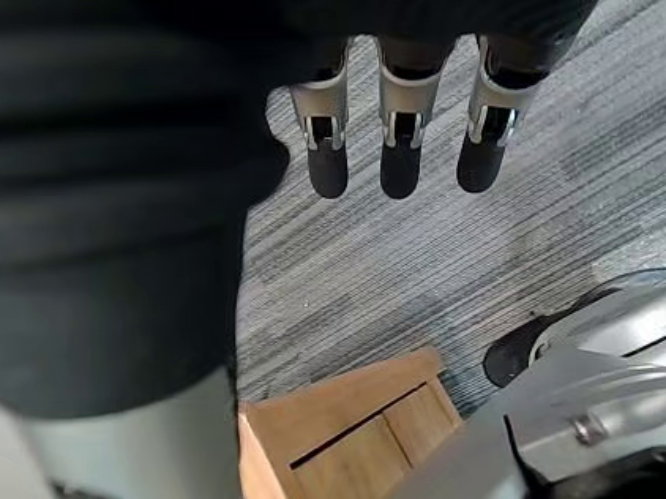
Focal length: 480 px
Operator: Say the depth of the point at column 232, row 425. Reply in plain English.
Robot: I'd say 7.1 cm.
Operator: At which pixel can you see the grey floor, and how far away, in centimetres?
Robot: column 628, row 98, 60.0 cm
Operator: Compute the depth of the point at column 332, row 247 in camera coordinates. Reply in plain English.
Robot: Its depth is about 73.1 cm.
